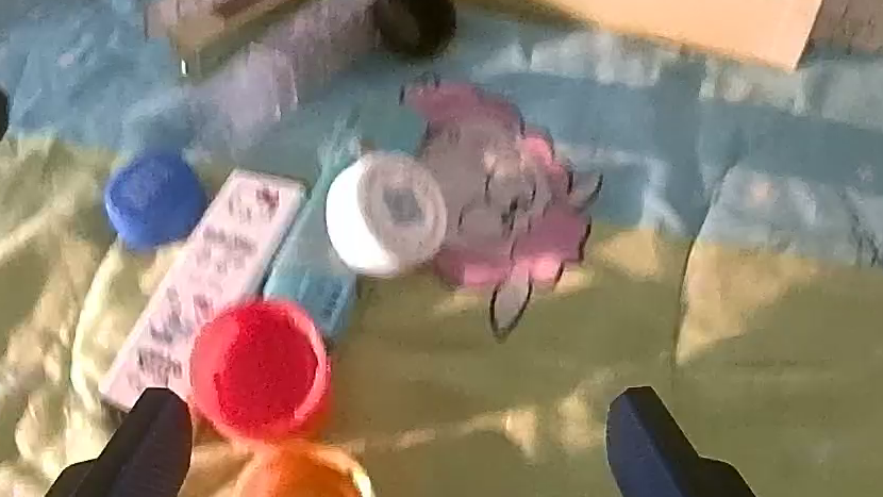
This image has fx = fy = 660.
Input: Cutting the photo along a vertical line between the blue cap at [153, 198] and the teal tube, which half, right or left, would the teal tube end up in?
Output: right
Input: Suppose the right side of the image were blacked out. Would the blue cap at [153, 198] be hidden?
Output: no
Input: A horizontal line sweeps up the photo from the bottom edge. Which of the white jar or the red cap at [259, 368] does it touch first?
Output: the red cap
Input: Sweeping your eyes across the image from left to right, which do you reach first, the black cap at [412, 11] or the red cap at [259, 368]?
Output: the red cap
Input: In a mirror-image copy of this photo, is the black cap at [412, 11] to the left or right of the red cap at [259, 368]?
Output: left
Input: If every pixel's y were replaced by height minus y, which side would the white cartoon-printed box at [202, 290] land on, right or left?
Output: left
